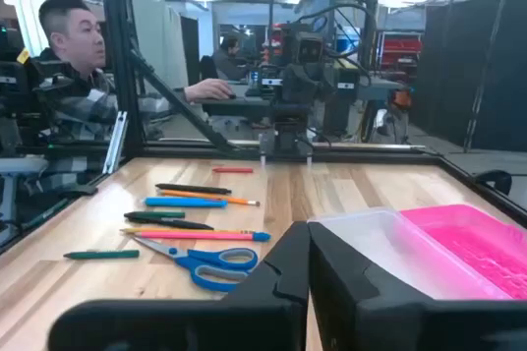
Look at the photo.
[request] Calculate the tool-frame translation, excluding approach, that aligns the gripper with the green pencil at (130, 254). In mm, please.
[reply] Move 191 mm left and 170 mm down.
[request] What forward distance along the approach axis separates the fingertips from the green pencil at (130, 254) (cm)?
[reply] About 24.0 cm.
